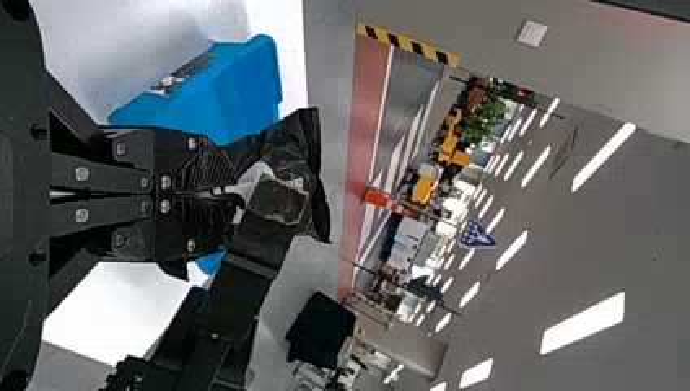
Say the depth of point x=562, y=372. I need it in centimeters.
308.1 centimeters.
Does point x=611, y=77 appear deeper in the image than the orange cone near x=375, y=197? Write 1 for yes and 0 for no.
0
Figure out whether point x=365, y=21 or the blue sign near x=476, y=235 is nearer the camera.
Going with point x=365, y=21.
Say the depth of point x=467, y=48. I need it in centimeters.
I'd say 230.6 centimeters.
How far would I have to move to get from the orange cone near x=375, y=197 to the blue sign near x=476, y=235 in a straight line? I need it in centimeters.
Estimated: 154.0 centimeters.
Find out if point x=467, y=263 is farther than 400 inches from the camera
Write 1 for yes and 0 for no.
0
